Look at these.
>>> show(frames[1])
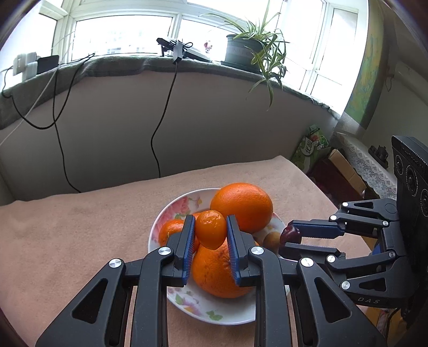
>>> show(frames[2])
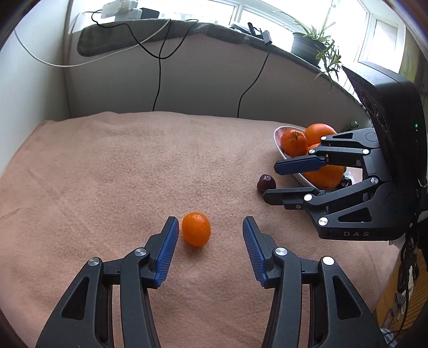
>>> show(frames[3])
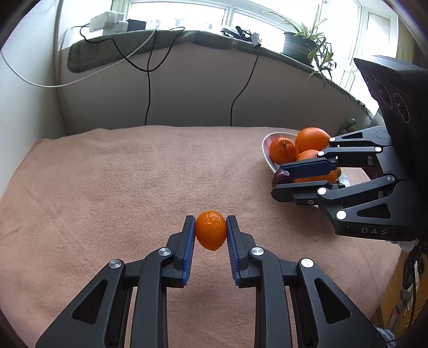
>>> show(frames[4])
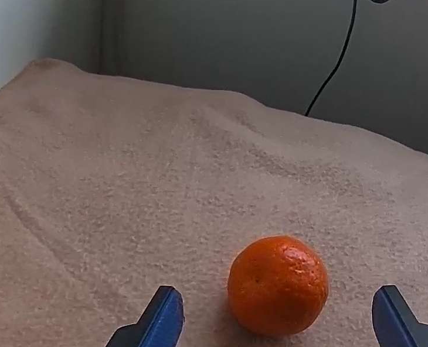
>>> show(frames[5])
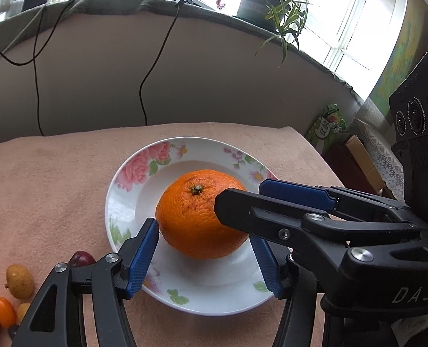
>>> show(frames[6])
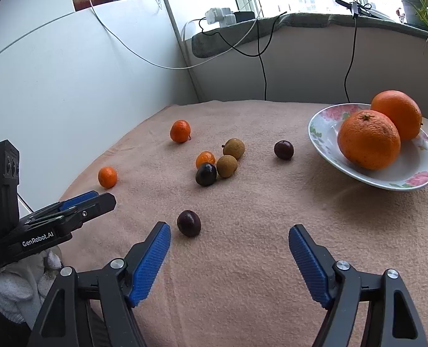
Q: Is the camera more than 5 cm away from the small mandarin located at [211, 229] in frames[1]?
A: yes
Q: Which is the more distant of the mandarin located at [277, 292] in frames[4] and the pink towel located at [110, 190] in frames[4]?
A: the pink towel
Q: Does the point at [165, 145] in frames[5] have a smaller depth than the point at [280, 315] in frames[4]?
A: no
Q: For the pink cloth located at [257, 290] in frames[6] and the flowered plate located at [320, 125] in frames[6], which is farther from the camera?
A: the flowered plate
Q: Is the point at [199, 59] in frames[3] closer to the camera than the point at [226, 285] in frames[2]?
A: no
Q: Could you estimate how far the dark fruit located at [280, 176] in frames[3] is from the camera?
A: roughly 14.4 cm
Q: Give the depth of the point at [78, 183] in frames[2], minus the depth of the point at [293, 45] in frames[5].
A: -25.1 cm
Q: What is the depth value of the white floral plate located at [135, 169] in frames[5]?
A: roughly 16.2 cm
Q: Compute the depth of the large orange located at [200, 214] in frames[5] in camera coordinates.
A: roughly 11.0 cm
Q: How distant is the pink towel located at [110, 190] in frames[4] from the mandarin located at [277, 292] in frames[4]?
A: roughly 10.6 cm
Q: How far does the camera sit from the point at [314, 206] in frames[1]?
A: roughly 30.2 cm
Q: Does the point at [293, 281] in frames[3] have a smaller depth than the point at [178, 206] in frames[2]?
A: yes
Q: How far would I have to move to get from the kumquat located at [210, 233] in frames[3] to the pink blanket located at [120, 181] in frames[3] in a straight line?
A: roughly 13.9 cm
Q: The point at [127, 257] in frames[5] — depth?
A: roughly 7.6 cm
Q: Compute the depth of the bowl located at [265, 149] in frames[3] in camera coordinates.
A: roughly 23.3 cm
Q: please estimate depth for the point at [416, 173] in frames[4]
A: roughly 23.9 cm
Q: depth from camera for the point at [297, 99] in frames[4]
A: roughly 40.3 cm
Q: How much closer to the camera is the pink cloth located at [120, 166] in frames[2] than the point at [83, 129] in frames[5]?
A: 14.7 cm
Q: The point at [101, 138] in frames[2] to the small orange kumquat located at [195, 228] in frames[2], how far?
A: roughly 18.7 cm
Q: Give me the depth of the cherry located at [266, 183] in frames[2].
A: roughly 18.2 cm
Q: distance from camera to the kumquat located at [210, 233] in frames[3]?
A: roughly 10.7 cm
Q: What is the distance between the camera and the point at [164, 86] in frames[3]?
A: roughly 34.8 cm
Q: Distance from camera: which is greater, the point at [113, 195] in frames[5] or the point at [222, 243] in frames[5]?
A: the point at [113, 195] in frames[5]
